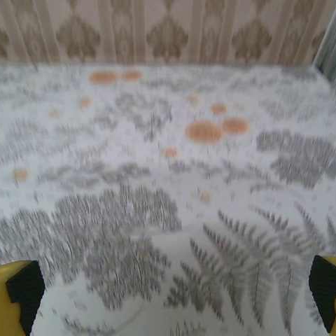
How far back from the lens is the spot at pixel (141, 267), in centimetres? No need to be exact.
20 centimetres
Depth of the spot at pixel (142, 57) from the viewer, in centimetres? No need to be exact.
46 centimetres
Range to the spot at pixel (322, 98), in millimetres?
377 millimetres
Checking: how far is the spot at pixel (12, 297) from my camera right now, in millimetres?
80 millimetres
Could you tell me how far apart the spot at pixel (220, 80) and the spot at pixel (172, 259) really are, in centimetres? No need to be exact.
29 centimetres
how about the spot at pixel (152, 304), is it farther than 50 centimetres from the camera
no
